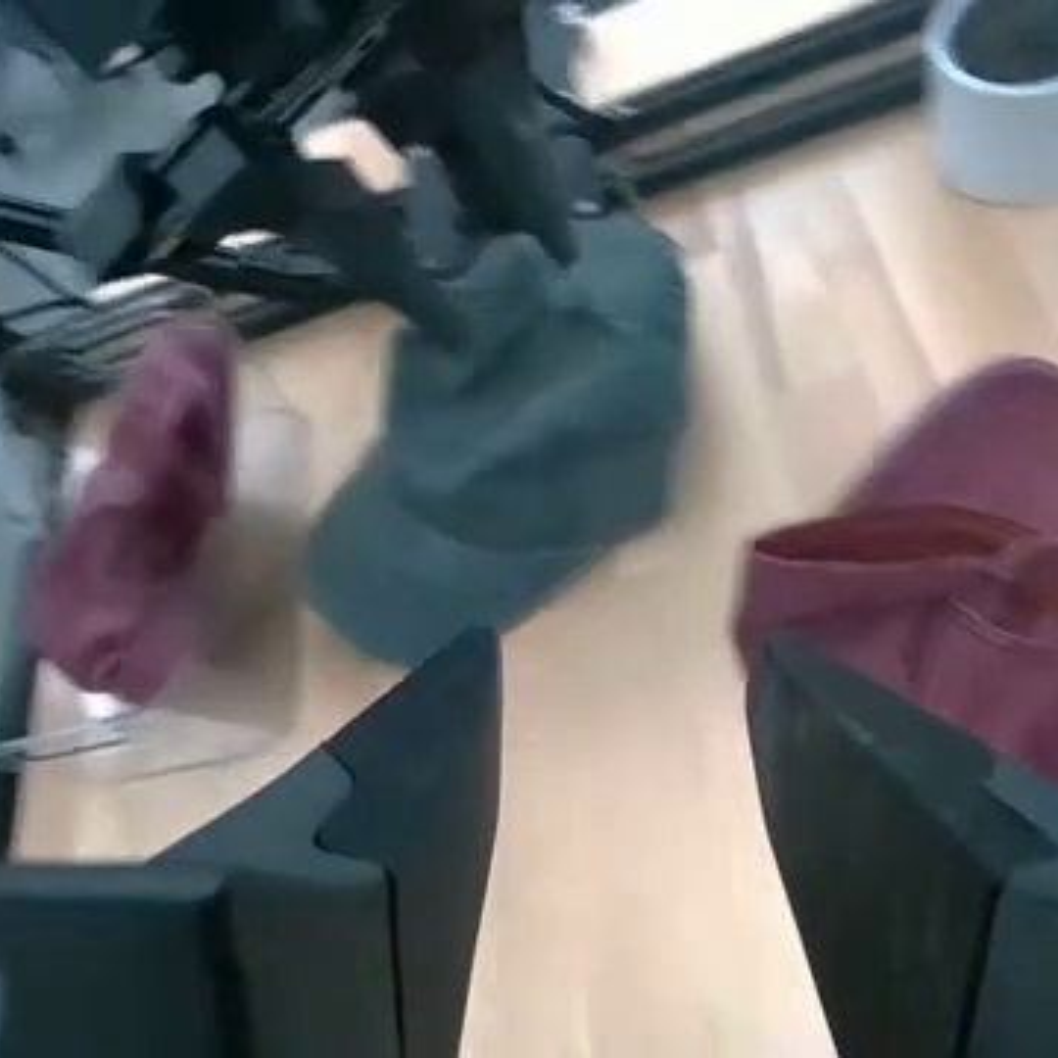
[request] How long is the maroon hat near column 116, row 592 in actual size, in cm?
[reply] 19.6 centimeters
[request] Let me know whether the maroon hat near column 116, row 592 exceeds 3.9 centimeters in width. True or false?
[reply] true
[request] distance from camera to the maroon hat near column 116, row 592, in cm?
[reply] 44.5 centimeters
